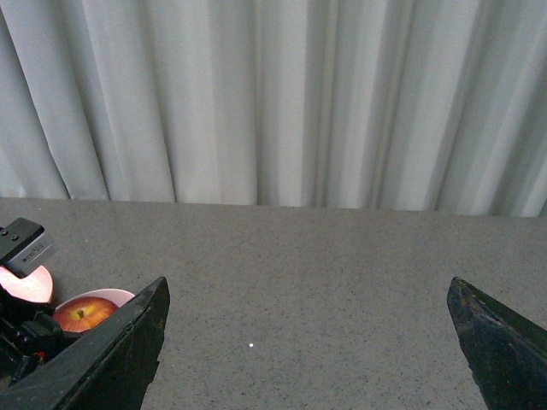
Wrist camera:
1. which way to nudge the arm for the apple at 82,313, left or right
left
2. What's the image-vertical offset of the apple at 82,313 from the gripper's line in the wrist camera (inches)? A rough figure will do. Use signs: + is down.
+9
3. Given the gripper's current pointing direction, how far ahead of the fingertips is the apple at 82,313 (inches)? A rough figure will do.
8
